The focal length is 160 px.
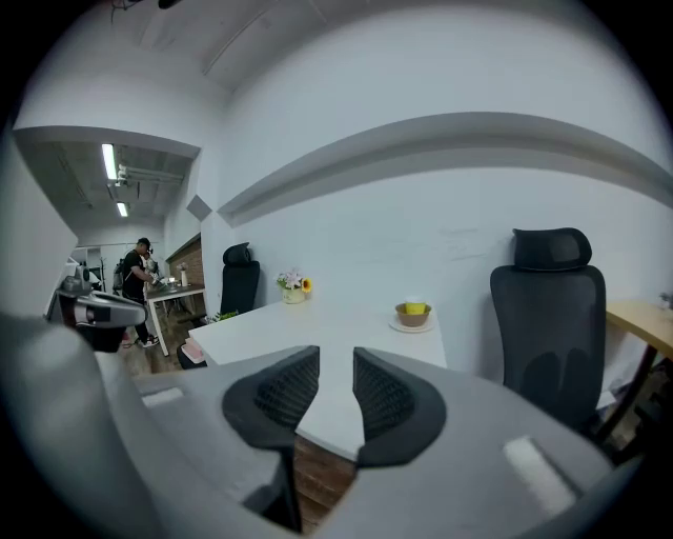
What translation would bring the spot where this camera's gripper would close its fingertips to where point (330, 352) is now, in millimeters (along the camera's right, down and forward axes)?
(-11, 162, 271)

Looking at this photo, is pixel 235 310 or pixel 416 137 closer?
pixel 416 137

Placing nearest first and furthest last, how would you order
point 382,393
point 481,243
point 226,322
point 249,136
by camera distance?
point 382,393 < point 481,243 < point 226,322 < point 249,136

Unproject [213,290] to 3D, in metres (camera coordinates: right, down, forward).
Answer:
(-1.129, 0.201, 1.228)

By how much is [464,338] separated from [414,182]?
0.701 m

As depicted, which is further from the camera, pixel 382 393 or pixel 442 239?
pixel 442 239

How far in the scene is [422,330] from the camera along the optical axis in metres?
0.419

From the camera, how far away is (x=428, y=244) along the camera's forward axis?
59.6 centimetres

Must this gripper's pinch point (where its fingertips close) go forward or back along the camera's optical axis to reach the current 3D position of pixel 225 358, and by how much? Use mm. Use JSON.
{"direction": "forward", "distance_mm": 230}

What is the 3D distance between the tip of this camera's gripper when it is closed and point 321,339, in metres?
0.376

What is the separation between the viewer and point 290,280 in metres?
0.780

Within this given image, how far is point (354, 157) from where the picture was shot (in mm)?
698

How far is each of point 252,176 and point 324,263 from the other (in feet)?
2.399

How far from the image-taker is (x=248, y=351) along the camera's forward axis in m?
0.381

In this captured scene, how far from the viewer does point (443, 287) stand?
58.1 centimetres

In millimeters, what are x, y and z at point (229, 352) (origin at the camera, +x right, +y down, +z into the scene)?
(-305, 237, 367)

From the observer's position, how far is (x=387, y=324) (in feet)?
1.649

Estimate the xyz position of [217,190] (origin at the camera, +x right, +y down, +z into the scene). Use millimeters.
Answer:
(-1079, -698, 1135)

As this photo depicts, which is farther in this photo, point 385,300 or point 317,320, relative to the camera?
point 385,300

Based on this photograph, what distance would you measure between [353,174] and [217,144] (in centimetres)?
147.0

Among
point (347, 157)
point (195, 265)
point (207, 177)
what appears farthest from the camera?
point (195, 265)

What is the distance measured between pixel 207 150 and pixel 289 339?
1.781 m

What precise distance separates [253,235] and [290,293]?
63.8 centimetres

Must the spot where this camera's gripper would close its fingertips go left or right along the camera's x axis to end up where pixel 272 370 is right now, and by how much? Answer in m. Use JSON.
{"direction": "left", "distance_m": 0.024}

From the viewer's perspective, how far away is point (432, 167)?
54.7 centimetres

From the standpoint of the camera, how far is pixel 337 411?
0.666 feet

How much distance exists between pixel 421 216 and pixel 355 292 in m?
0.454
